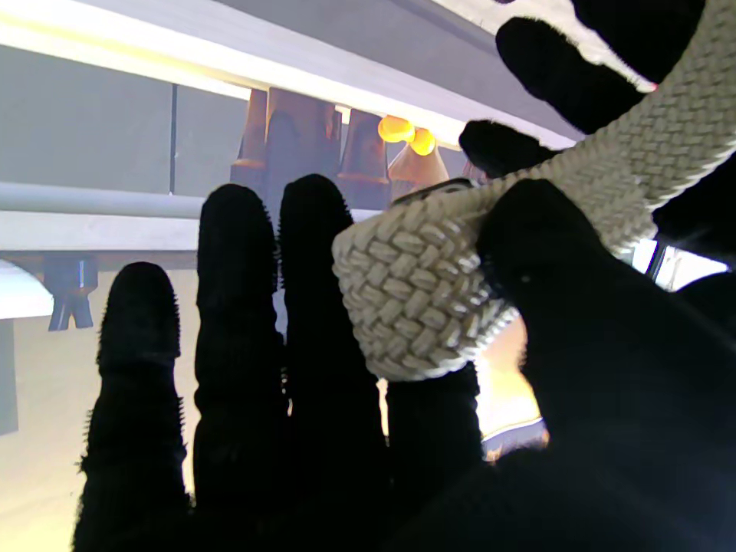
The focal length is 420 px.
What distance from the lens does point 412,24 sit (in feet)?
1.53

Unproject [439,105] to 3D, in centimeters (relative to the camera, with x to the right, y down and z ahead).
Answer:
(8.4, -20.6, 51.9)

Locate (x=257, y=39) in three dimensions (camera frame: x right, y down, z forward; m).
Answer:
(-0.096, -0.205, 0.353)

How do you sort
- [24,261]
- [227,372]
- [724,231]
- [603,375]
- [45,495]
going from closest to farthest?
[603,375]
[227,372]
[724,231]
[24,261]
[45,495]

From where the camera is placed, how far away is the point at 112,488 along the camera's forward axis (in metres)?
0.08

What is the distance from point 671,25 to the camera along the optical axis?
0.15 meters

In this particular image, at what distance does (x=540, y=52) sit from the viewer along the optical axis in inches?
6.46

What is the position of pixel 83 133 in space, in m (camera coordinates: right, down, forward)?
(-0.203, -0.102, 0.276)

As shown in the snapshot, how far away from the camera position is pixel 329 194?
9.8 centimetres

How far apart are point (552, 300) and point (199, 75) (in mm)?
346

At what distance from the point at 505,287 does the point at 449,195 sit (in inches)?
0.81

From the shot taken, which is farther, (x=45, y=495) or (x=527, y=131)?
(x=527, y=131)

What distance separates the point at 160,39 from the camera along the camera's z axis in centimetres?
30.0

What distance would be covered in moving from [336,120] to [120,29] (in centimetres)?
20.4

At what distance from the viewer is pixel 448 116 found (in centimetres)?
53.3

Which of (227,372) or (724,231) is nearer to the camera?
(227,372)

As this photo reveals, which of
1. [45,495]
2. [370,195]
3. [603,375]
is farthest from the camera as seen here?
[370,195]

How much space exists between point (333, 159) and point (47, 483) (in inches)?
14.83

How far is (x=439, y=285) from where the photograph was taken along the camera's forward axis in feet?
0.27

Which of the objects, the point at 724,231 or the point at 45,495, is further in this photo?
the point at 45,495

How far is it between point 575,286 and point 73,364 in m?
0.35

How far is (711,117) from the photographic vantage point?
112 mm
